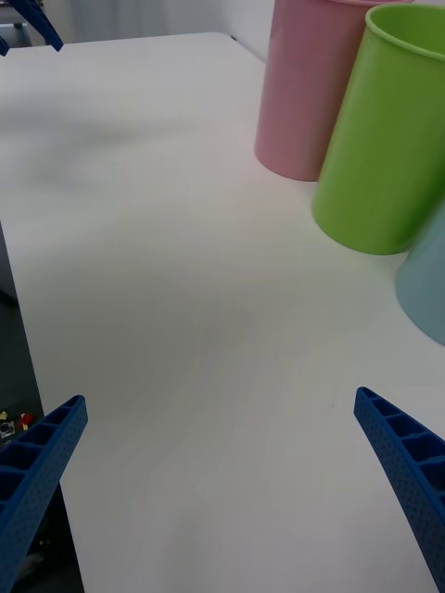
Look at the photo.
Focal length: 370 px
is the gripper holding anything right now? No, it's empty.
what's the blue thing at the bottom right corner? It's a ribbed blue finger, most likely part of the gripper.
How far into the scene is the surface at (131, 176), counting from the camera? About 53.0 centimeters.
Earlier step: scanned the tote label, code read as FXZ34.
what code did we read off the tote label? The tote label code was FXZ34.
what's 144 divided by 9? It's 16.
At what distance from the camera does the pink bin at pixel (310, 87) appear? About 45.1 centimeters.
What distance is the blue bin at pixel (426, 286) from the camera at? About 37.9 centimeters.
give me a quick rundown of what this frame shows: A white tabletop with pink, green and pale blue containers on the right, and blue ribbed gripper fingers at the lower edges.
